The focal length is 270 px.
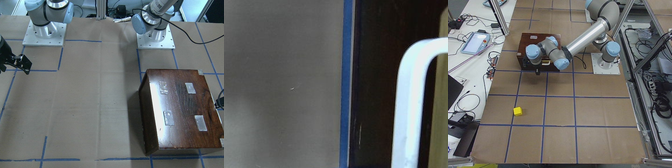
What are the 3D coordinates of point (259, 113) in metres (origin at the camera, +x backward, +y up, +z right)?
(-0.264, -0.029, -0.076)

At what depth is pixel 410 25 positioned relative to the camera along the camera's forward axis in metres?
0.192

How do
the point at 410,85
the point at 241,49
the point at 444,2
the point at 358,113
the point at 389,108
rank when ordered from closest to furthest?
the point at 410,85
the point at 444,2
the point at 389,108
the point at 241,49
the point at 358,113

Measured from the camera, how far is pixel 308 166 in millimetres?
286

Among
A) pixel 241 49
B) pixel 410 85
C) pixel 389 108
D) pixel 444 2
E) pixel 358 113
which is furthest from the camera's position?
pixel 358 113

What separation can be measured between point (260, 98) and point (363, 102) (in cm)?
10.2

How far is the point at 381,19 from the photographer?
23.1cm

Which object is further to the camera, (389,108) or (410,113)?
(389,108)

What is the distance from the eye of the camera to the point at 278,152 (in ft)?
0.898

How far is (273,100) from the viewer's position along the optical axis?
26.8 centimetres

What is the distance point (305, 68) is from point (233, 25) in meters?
0.079

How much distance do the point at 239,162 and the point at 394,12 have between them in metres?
0.200

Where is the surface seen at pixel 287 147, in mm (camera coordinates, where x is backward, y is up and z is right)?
(-276, -67, -51)

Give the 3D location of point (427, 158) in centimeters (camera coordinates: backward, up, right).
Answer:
(-15.6, -4.3, 5.3)

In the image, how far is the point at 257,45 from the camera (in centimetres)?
25.9

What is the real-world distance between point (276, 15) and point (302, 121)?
0.110 m

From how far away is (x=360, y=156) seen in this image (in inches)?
10.66

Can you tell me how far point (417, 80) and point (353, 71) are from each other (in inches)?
6.51

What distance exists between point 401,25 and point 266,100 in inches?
5.73

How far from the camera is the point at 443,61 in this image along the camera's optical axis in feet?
0.476

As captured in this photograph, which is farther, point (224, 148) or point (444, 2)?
point (224, 148)

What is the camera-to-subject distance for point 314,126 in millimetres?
284
